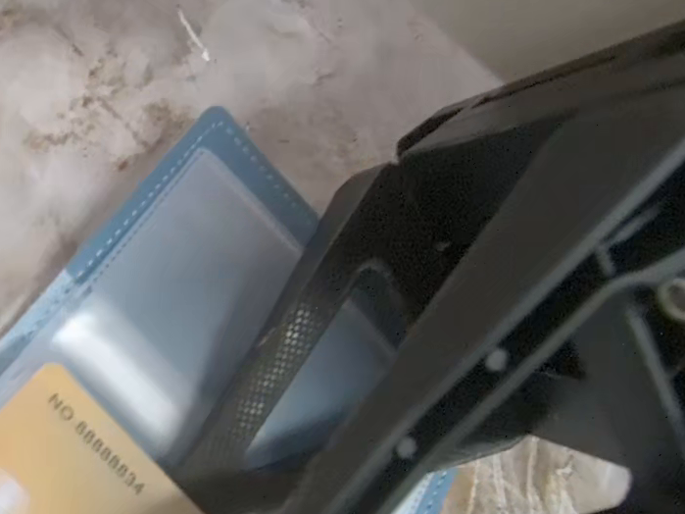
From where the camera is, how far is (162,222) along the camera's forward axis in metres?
0.165

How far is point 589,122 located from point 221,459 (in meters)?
0.080

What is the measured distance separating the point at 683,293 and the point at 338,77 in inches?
6.80

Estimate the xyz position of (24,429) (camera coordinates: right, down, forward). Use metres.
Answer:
(-0.056, 0.028, 0.107)

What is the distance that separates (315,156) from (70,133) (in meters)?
0.085

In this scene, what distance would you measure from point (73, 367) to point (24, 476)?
0.030m

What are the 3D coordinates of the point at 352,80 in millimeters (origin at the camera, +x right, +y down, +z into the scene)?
(0, -56, 260)

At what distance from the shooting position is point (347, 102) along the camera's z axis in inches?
9.93

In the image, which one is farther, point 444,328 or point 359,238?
point 359,238

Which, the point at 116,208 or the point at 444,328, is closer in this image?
the point at 444,328

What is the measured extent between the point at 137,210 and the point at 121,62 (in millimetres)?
49

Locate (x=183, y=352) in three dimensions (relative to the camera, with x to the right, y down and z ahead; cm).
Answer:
(-3.6, 2.0, 15.2)

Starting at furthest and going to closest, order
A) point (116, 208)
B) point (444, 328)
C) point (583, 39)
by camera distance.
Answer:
point (116, 208), point (583, 39), point (444, 328)

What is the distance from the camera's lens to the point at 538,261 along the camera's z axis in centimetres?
9.5

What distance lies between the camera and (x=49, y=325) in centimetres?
13.1

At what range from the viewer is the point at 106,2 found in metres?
0.195

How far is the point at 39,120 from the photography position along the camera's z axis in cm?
15.9

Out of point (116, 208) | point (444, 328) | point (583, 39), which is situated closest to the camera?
point (444, 328)

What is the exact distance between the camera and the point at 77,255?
0.145 m

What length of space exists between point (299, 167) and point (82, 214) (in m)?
0.080

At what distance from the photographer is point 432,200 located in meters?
0.149

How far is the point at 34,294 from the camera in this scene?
135 mm
